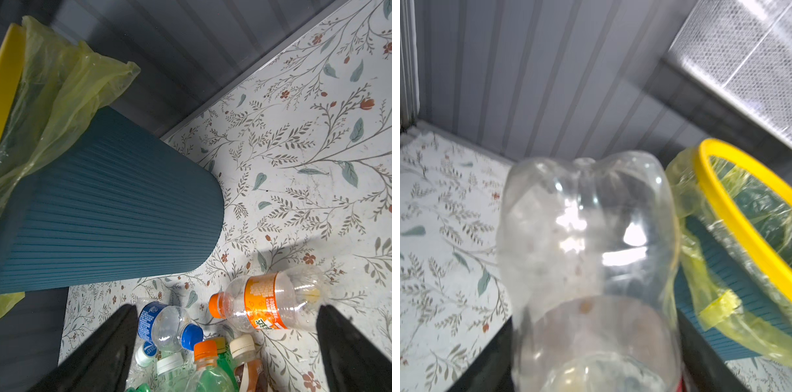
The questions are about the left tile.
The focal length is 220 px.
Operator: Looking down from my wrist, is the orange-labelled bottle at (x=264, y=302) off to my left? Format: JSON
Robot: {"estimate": false}
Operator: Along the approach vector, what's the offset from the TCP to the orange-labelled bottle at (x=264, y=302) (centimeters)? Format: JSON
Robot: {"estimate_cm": 10.4}
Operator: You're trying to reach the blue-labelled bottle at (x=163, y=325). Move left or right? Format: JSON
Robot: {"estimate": "left"}
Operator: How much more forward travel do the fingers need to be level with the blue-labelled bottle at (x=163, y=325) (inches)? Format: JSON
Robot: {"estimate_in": 6.3}
